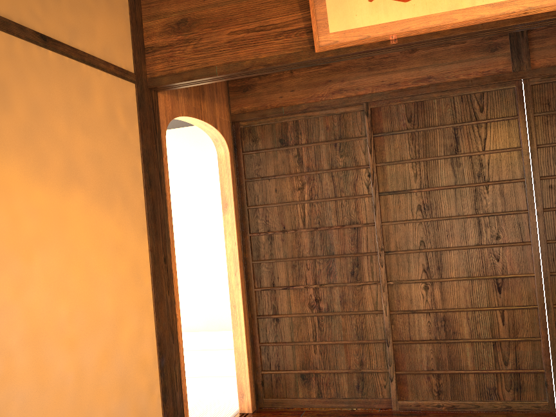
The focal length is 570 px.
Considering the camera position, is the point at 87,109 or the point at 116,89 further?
the point at 116,89

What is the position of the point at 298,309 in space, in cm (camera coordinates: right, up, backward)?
(14, -69, -391)

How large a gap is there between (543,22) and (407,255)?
1696 millimetres

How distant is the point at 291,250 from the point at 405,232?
0.79 m

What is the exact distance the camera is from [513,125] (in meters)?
3.48

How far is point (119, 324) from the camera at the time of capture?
2.45 meters

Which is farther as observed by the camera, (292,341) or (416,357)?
(292,341)

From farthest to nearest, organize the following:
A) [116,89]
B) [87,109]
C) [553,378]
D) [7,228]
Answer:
1. [553,378]
2. [116,89]
3. [87,109]
4. [7,228]

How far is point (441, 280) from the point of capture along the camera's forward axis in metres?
3.58

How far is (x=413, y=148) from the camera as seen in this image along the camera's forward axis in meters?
3.65

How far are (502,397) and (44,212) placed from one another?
9.44 ft

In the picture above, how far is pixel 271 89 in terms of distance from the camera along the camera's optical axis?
3901 millimetres

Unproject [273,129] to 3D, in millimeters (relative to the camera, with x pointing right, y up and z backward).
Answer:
(-34, 553, -3966)

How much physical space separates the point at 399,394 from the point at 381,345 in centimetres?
33

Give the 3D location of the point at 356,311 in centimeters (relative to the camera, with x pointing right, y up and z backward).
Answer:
(52, -68, -378)

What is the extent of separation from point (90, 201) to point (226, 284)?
488 cm

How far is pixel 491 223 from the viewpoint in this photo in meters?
3.52

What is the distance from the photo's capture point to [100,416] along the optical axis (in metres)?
2.27

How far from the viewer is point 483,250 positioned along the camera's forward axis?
3.53m

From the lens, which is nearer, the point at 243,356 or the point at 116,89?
the point at 116,89

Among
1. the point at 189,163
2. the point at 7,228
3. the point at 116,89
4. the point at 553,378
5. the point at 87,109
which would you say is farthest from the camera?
the point at 189,163

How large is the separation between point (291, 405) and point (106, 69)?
2.54 meters

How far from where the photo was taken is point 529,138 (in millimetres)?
3435
